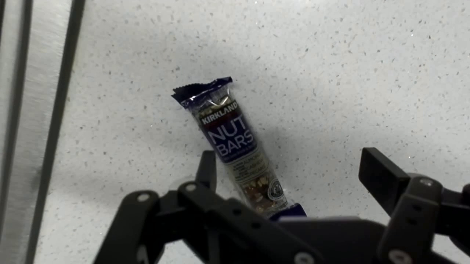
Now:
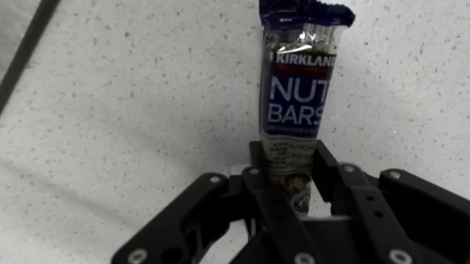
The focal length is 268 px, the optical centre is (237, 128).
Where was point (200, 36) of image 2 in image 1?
[153, 138]
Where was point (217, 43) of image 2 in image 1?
[166, 138]
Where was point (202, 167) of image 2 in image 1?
hidden
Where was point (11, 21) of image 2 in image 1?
[30, 171]
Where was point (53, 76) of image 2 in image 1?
[65, 194]
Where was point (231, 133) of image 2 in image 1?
hidden
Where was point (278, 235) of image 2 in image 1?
on the gripper
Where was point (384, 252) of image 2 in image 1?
on the gripper
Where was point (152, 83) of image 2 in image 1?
[132, 178]
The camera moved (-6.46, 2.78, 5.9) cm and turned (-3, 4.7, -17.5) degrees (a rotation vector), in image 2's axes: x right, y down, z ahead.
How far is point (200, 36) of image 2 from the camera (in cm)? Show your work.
Same point in image 1: (153, 138)
Lens distortion: small
Without the rotation = (153, 138) rotated by (3, -4.7, 17.5) degrees = (131, 94)
Disparity in x = 131 − 200 = -69 px
Pixels from centre = 131 − 237 = -106 px
Depth = (focal length × move right − pixels from centre × move ahead) / disparity = (268 × (-6.46) − (-106) × 5.9) / (-69) = (-1731.28 − (-625.4)) / (-69) = -1105.88 / (-69) = 16.0 cm
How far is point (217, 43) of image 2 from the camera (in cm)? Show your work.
Same point in image 1: (166, 138)
Lens distortion: small
Without the rotation = (166, 138) rotated by (3, -4.7, 17.5) degrees = (145, 98)
Disparity in x = 145 − 217 = -72 px
Pixels from centre = 145 − 237 = -92 px
Depth = (focal length × move right − pixels from centre × move ahead) / disparity = (268 × (-6.46) − (-92) × 5.9) / (-72) = (-1731.28 − (-542.8)) / (-72) = -1188.48 / (-72) = 16.5 cm
